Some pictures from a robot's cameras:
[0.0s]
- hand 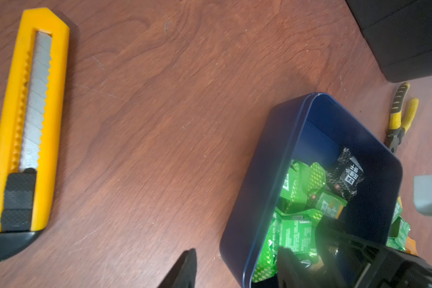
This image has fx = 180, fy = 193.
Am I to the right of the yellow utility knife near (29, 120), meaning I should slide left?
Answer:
yes
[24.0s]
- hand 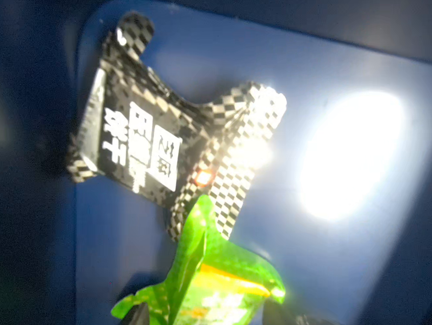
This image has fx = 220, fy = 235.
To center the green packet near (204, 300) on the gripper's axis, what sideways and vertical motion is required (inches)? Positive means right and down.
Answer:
[-0.1, -0.3]
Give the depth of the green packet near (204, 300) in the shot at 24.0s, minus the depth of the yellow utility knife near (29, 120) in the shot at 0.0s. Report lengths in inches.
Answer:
-1.2
